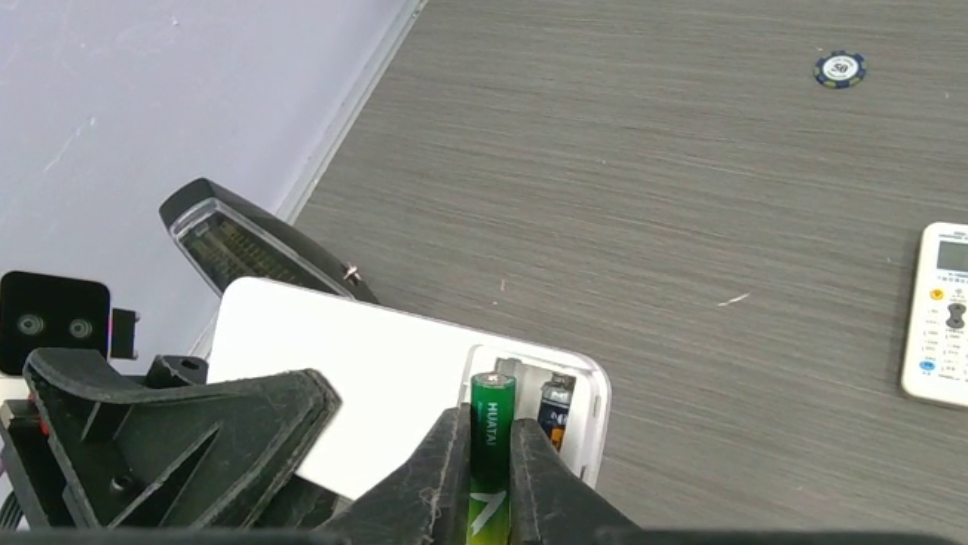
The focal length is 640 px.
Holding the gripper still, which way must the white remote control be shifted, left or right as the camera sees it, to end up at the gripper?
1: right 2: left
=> 2
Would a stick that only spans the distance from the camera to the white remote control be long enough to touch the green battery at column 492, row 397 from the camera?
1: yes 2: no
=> 1
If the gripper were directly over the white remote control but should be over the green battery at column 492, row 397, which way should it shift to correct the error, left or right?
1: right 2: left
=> 2
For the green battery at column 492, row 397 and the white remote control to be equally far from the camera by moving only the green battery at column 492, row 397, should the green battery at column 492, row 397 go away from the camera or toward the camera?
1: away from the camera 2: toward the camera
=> 1
